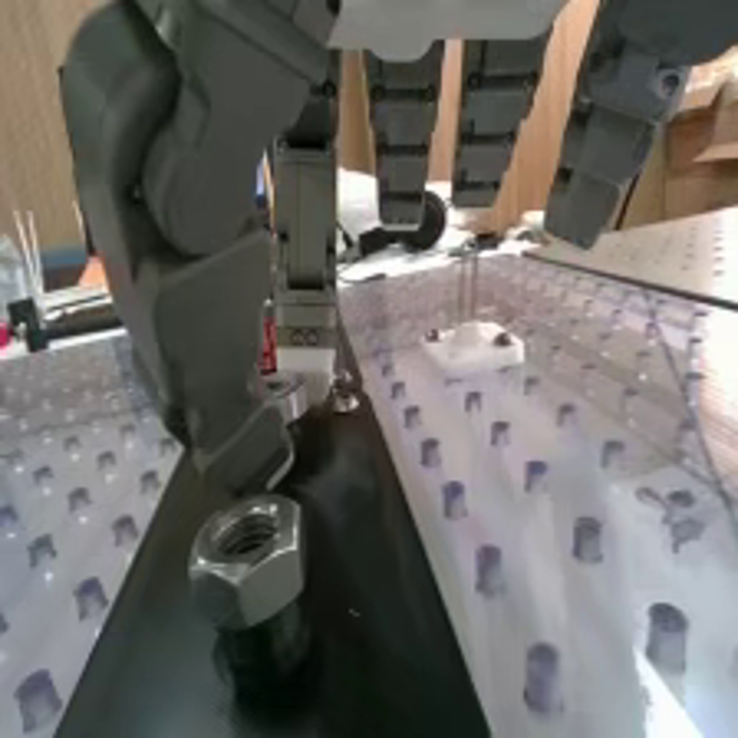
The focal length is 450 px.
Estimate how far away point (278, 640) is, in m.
0.077
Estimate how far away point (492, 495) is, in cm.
12.3
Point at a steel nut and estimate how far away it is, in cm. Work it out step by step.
Position in the image: (248, 558)
Opposite edges: (192, 561), (301, 561)
Apparent size = 301 - 192 = 109 px
True size ≈ 1.8 cm
Distance = focal length * true size / apparent size = 450 * 1.8 / 109 = 7.4 cm
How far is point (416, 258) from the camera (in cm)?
93.1
